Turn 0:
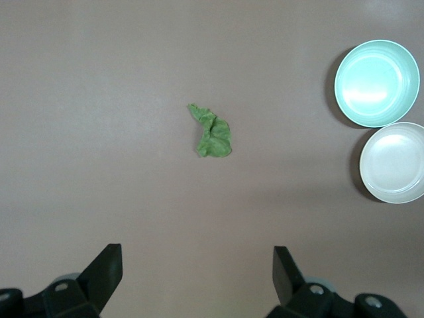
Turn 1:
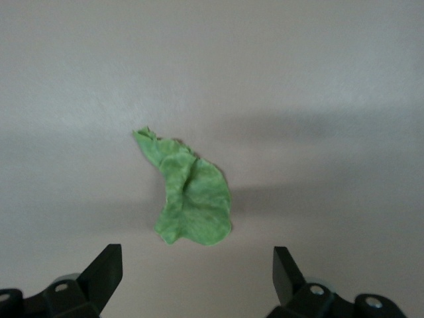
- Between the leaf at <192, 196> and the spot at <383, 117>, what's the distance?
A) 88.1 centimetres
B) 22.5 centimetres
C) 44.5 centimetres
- B
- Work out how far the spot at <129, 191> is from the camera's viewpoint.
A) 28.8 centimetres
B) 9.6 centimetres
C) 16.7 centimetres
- A
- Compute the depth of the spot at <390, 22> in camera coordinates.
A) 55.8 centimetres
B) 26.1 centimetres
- B
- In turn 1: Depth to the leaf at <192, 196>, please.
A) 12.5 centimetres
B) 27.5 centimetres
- B
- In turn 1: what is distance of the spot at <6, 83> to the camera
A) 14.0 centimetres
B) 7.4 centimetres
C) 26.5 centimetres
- C
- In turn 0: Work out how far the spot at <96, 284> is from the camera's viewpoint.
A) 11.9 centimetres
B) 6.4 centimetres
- A
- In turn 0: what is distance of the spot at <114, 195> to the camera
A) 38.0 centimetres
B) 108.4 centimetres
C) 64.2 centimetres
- C
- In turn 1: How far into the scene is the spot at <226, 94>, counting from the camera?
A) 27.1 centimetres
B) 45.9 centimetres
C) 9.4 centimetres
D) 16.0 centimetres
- A
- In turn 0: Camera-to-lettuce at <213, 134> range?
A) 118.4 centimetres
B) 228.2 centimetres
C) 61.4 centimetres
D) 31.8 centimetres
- C
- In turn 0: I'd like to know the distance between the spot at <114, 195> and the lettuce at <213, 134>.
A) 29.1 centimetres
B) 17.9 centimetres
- A
